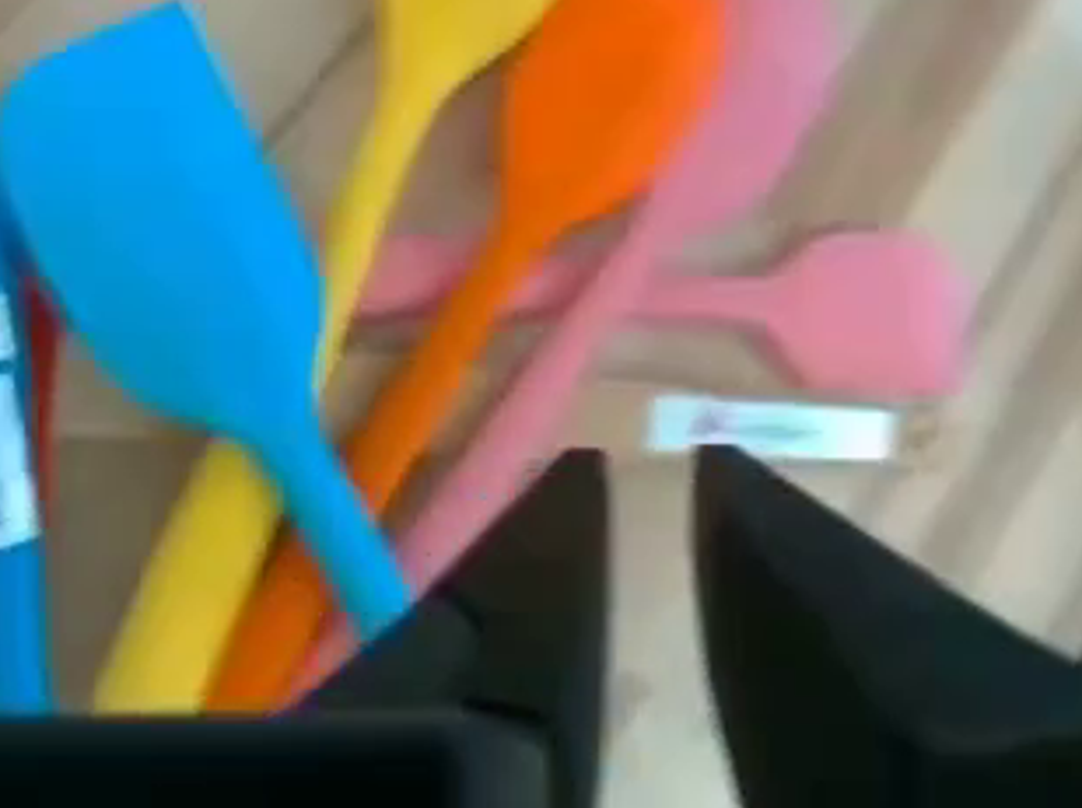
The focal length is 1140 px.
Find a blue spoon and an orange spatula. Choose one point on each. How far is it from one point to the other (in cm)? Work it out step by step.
Blue spoon: at (148, 201), depth ≈ 17.2 cm
Orange spatula: at (607, 85), depth ≈ 22.0 cm
Gap across the image ≈ 7.7 cm
Depth gap = 22.0 − 17.2 = 4.8 cm
Distance = √(gap across the image² + depth gap²) = √(7.7² + 4.8²) = 9.1 cm
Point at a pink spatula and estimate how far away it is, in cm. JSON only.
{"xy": [733, 155], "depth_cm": 24.6}
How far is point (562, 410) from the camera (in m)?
0.227
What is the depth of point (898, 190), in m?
0.284
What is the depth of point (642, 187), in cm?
23.1
